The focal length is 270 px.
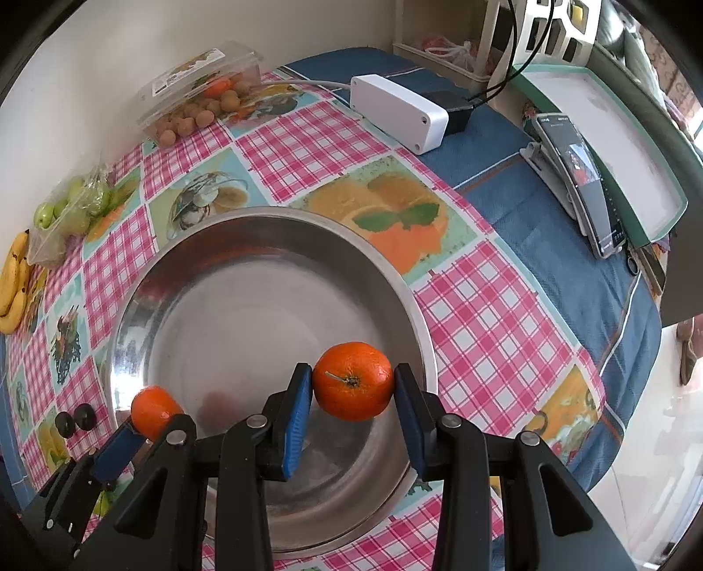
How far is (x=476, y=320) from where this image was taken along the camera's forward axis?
0.17 metres

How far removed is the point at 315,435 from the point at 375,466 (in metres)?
0.04

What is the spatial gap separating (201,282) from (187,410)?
9.8cm

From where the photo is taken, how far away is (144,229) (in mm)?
212

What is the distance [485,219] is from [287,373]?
195 millimetres

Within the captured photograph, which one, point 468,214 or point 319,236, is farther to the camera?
point 468,214

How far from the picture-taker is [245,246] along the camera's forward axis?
18.5cm

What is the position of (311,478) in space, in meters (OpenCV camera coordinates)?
(-0.025, 0.113, 0.144)

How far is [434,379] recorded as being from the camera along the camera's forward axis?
13.2 cm

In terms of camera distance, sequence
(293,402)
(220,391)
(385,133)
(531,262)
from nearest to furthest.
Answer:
(293,402)
(220,391)
(531,262)
(385,133)

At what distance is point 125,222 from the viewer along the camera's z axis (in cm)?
21.7

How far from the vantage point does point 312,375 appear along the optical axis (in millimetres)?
114

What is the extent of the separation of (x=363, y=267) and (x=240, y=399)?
119 mm

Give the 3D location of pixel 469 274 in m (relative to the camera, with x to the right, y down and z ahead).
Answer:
(0.087, -0.020, 0.183)

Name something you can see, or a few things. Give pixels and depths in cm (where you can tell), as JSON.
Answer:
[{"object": "white box", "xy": [397, 112], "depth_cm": 20.6}, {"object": "phone", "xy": [579, 185]}, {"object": "big steel bowl", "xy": [131, 307], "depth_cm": 15.5}]

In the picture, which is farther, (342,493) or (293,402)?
(342,493)

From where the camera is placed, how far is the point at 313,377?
114mm

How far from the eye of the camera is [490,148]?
0.23 metres
